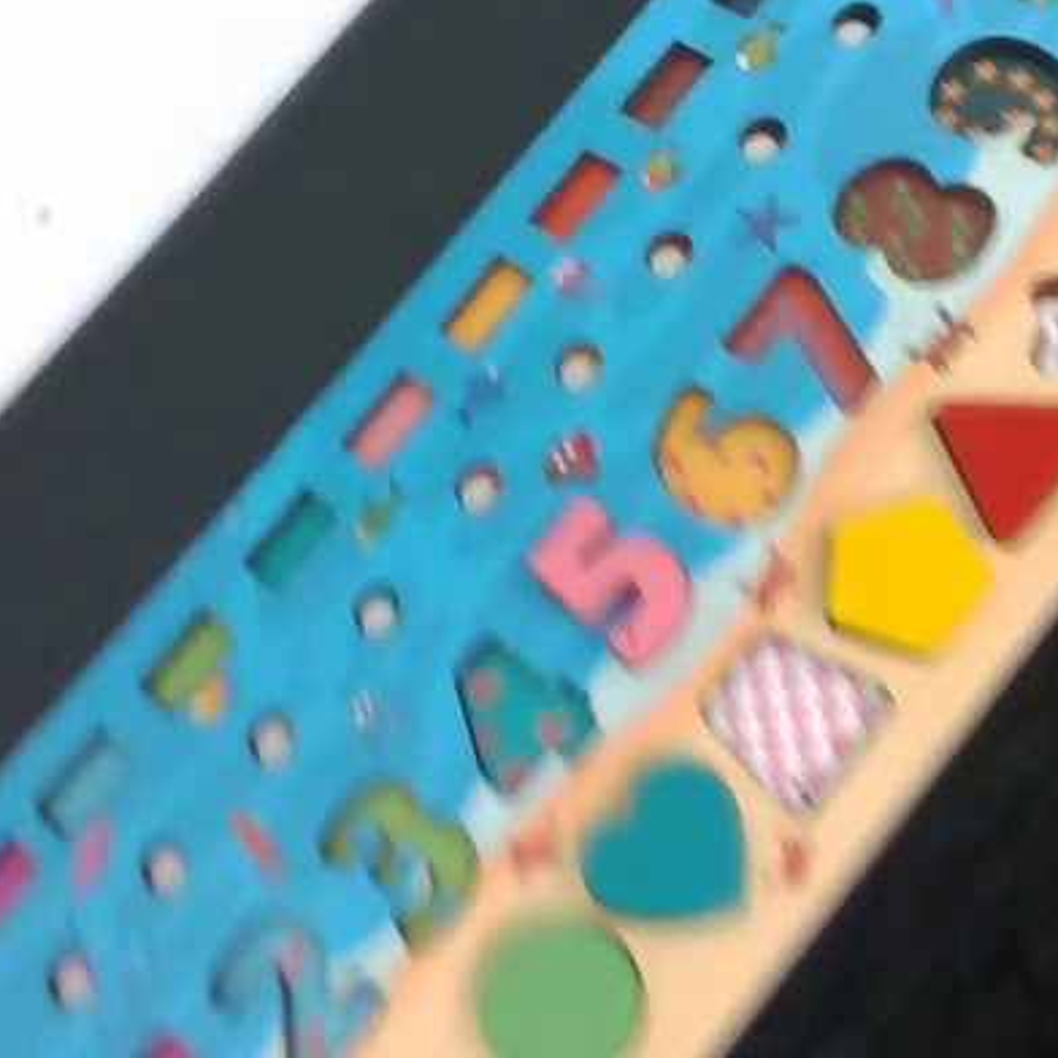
**Question:** Tell me how wide the checkered square at <796, 721> is. Tell me briefly.
**Answer:** Looks like 3.3 centimetres.

**Question:** Is the pentagon at <907, 575> small enough across to fit a 2 centimetres opening? Reply YES or NO.
**Answer:** NO

**Question:** how far away is the red triangle at <1018, 458> from the camera in this shot
Tell me briefly.
**Answer:** The depth is 36.4 centimetres.

